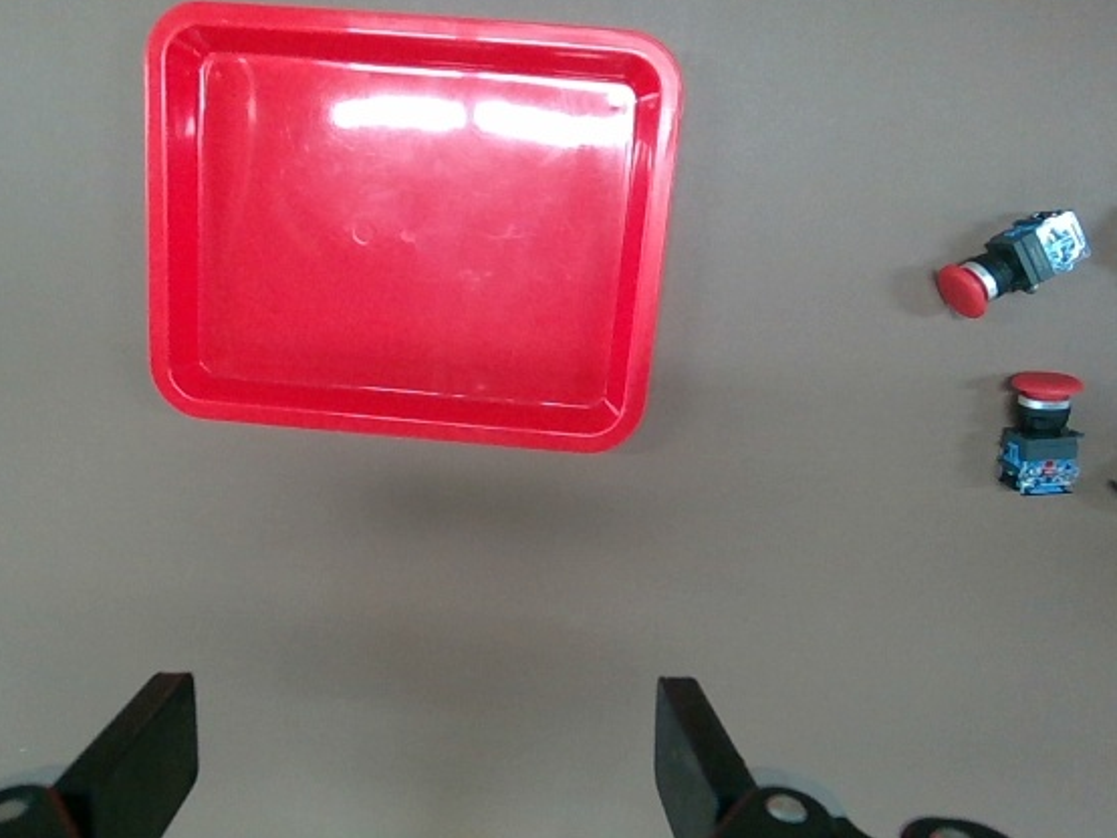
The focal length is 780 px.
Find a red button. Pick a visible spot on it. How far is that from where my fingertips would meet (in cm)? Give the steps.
Where the fingertips would meet: pixel (428, 692), depth: about 16.4 cm
Red button: pixel (962, 289), depth: about 48.8 cm
Forward = object depth - fingertip depth = 48.8 - 16.4 = 32.4 cm
Right of the fingertips: about 31.6 cm
Down from the fingertips: about -13.1 cm
Distance = sqrt(forward^2 + right^2 + down^2) = sqrt(32.4^2 + 31.6^2 + (-13.1)^2) = 47.1 cm
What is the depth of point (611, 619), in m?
0.576
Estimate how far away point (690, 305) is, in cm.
52.4
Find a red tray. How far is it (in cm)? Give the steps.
Pixel: (412, 208)
Opposite edges: (148, 203), (662, 245)
Size in pixels = sqrt((662 - 148)^2 + (245 - 203)^2) = 516 px
Real size: about 32.8 cm
Depth = focal length * real size / size in pixels = 780 * 32.8 / 516 = 49.6 cm
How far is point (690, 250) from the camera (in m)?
0.516
